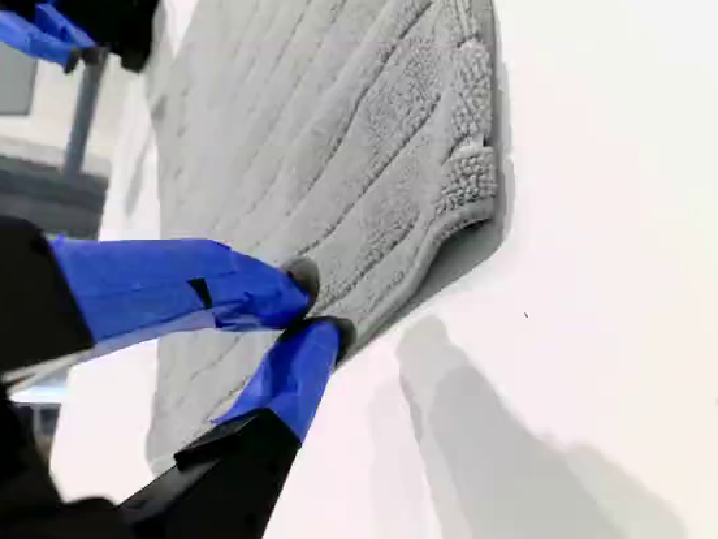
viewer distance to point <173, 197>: 404 mm
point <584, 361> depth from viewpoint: 114 mm
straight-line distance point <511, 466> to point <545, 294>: 38 mm
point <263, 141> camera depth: 275 mm
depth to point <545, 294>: 124 mm
